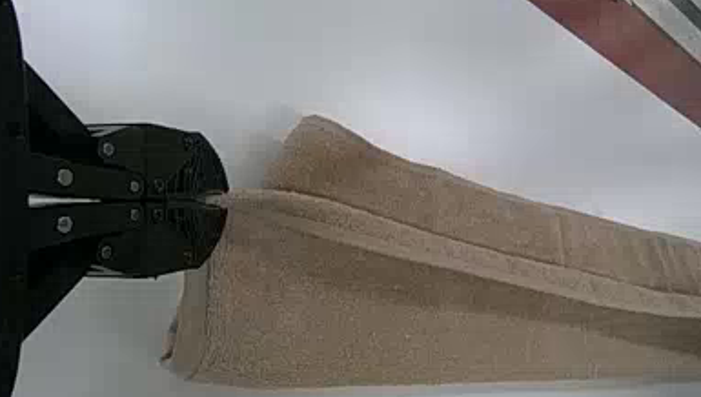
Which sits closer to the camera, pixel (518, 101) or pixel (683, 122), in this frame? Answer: Pixel (518, 101) is nearer.
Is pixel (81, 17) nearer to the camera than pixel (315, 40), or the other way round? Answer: It's pixel (81, 17).
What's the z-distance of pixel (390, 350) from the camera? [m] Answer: Maybe 0.282 m.
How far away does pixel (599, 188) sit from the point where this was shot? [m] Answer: Looks like 0.512 m.
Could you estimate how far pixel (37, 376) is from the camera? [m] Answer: Maybe 0.200 m.
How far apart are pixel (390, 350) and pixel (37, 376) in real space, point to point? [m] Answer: Roughly 0.205 m.
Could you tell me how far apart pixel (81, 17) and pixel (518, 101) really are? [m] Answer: 0.435 m
